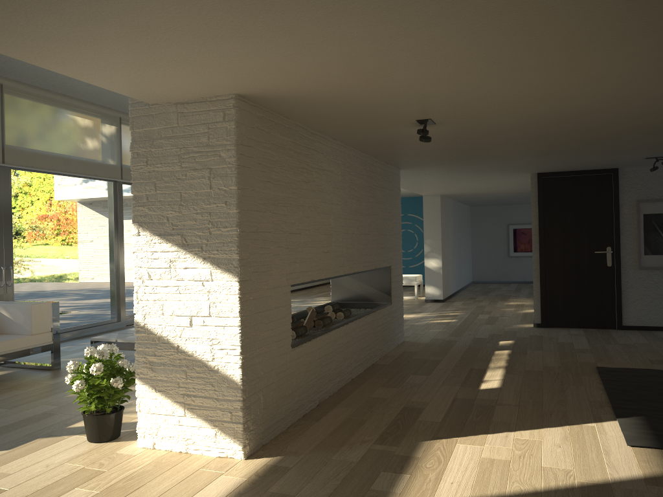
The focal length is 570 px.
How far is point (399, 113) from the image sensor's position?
11.9 feet

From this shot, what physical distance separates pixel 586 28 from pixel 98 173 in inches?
268

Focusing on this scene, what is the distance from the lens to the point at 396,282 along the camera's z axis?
6276 mm

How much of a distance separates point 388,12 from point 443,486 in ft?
6.81

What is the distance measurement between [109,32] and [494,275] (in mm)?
13330

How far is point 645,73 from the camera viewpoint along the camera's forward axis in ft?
9.39

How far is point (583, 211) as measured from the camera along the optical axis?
279 inches

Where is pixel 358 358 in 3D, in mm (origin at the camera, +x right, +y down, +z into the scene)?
(230, 1010, 4923)

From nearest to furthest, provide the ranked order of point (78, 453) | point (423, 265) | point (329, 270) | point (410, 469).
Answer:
1. point (410, 469)
2. point (78, 453)
3. point (329, 270)
4. point (423, 265)

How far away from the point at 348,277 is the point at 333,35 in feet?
13.8

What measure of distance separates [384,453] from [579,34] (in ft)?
7.37

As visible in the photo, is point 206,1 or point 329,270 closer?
point 206,1

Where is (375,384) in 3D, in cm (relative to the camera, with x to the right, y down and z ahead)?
(35, 115, 459)

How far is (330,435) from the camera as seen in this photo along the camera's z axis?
11.2 feet

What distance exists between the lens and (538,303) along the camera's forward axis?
725cm

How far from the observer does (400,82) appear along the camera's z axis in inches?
115

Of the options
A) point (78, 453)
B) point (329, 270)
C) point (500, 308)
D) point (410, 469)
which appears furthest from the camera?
point (500, 308)

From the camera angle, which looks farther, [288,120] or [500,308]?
[500,308]

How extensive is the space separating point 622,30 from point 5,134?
20.6ft

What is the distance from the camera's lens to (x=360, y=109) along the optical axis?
11.5ft

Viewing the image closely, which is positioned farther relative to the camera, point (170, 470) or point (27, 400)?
point (27, 400)

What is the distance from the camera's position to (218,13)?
199 centimetres

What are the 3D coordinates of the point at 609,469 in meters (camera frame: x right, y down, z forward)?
(1.37, 1.12, 2.82)
